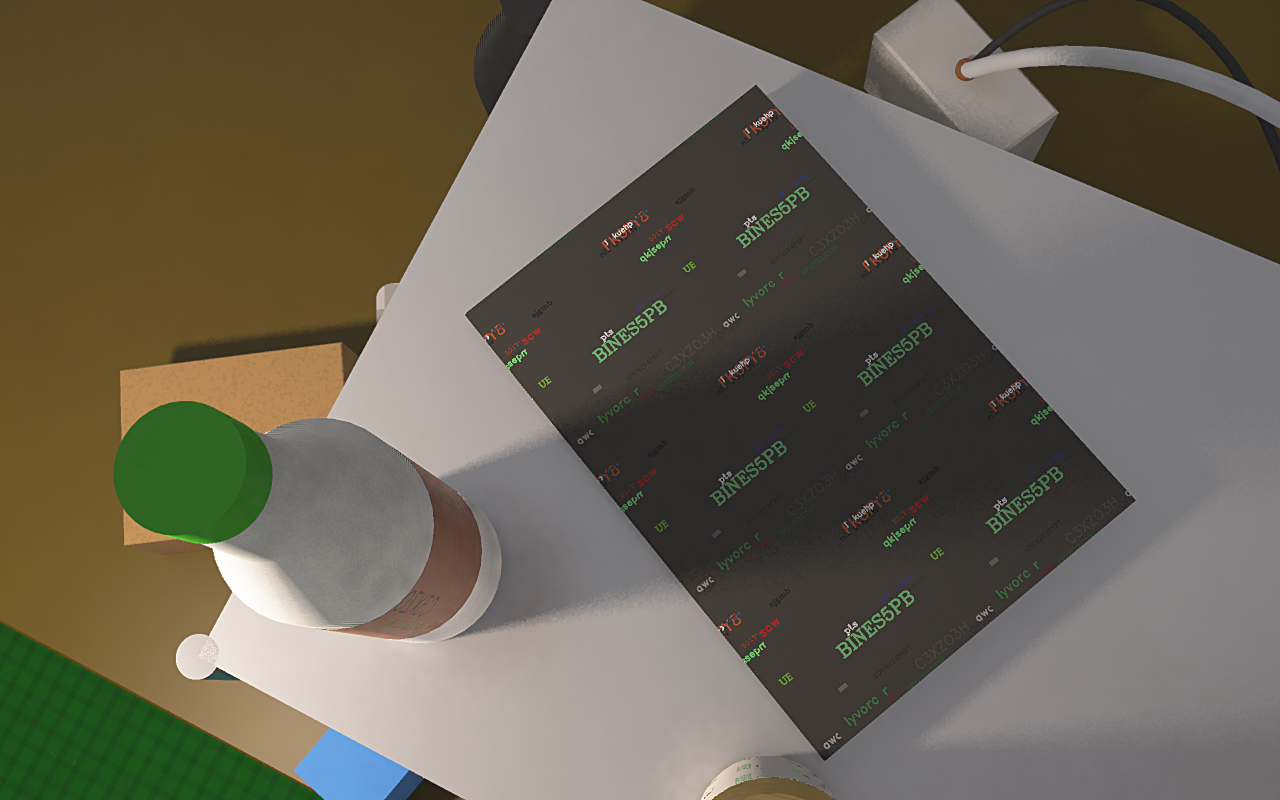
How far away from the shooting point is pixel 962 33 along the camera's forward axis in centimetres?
89.7

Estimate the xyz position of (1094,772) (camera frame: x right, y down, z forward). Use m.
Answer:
(0.164, 0.134, 0.486)

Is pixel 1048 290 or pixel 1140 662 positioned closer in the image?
pixel 1140 662

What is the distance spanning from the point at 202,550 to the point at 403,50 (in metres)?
0.399

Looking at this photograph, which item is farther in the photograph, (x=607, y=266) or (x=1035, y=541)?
(x=607, y=266)

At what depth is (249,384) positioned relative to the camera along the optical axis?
0.904m

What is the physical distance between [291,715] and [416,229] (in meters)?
0.356

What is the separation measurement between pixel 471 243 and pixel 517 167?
3.7cm

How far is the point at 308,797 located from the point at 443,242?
1465 mm

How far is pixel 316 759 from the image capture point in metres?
0.842

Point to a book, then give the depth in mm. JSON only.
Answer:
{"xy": [797, 418], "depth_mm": 511}

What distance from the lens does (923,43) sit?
89.7 centimetres

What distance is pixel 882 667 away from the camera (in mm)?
489

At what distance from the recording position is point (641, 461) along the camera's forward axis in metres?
0.512

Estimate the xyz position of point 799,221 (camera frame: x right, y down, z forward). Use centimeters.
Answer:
(6.2, -7.0, 52.8)

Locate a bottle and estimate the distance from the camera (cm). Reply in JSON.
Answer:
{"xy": [313, 521], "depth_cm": 34.2}

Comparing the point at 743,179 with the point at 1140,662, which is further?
the point at 743,179

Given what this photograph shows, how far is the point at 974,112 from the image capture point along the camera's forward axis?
884 millimetres

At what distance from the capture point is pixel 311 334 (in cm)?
98.0
